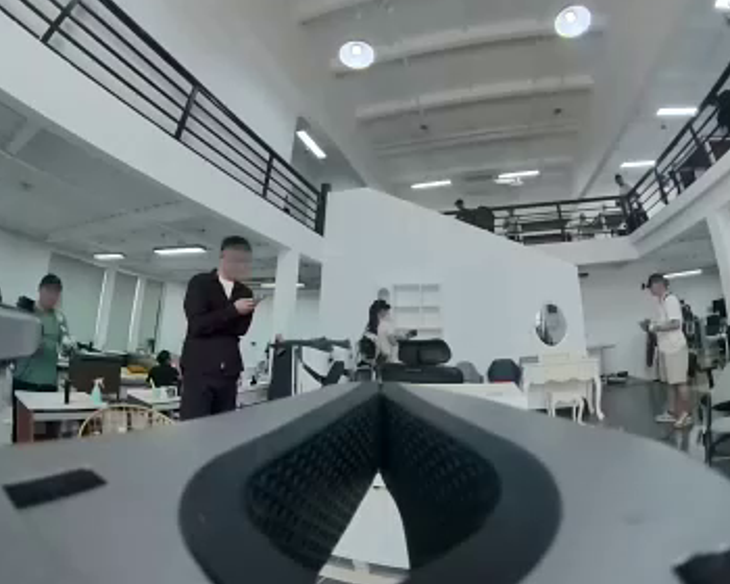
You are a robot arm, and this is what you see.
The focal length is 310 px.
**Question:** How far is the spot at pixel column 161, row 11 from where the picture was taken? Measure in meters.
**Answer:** Seen from the camera, the spot at pixel column 161, row 11 lies at a depth of 2.201 m.

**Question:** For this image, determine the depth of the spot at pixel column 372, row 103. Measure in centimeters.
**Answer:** The spot at pixel column 372, row 103 is at a depth of 629.5 cm.

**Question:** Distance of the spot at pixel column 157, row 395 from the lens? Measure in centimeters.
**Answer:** The distance between the lens and the spot at pixel column 157, row 395 is 264.9 cm.

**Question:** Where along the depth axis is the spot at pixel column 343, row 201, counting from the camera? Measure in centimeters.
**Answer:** The spot at pixel column 343, row 201 lies at roughly 547.7 cm from the camera.

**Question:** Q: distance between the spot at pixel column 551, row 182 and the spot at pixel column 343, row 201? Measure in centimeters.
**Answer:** The spot at pixel column 551, row 182 and the spot at pixel column 343, row 201 are 707.8 cm apart.

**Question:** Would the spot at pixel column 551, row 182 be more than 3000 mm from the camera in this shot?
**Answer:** Yes.

